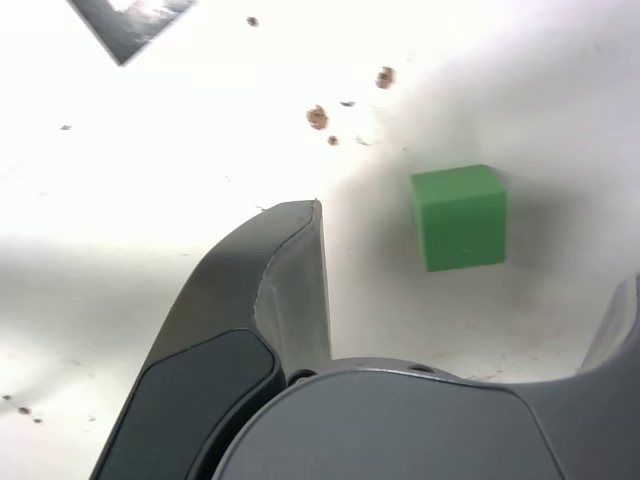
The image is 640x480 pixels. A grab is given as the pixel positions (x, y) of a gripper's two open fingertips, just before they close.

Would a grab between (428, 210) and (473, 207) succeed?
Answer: No

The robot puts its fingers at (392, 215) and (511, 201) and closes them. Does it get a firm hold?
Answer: Yes

